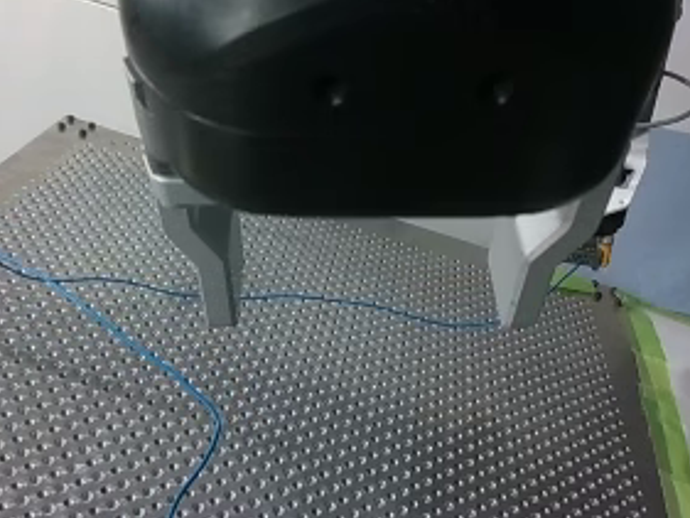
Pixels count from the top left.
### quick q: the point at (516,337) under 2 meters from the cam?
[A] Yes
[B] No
A

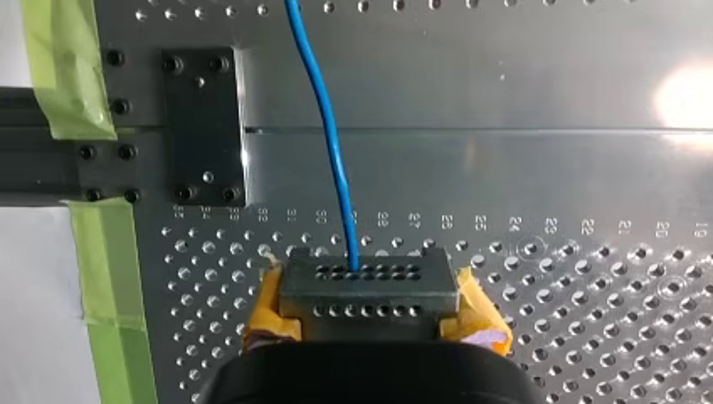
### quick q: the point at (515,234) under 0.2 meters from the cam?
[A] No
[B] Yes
A

